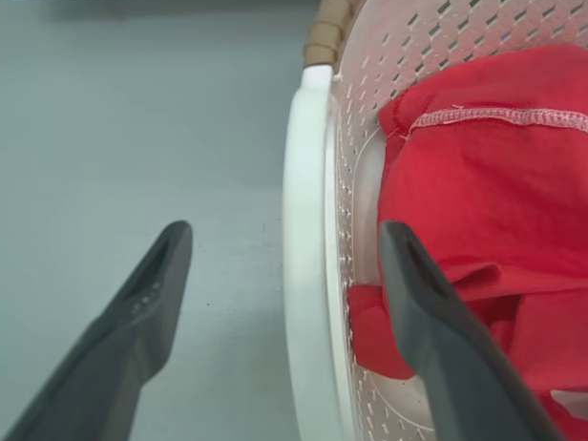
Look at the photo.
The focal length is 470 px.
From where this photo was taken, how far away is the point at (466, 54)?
Close to 8.0 inches.

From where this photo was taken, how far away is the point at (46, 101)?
Close to 10.9 inches.

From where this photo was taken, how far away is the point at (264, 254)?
Close to 10.6 inches.

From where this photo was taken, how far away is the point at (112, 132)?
Close to 10.8 inches.

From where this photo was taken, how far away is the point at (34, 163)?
Close to 10.7 inches.

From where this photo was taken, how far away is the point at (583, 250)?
Close to 7.1 inches.

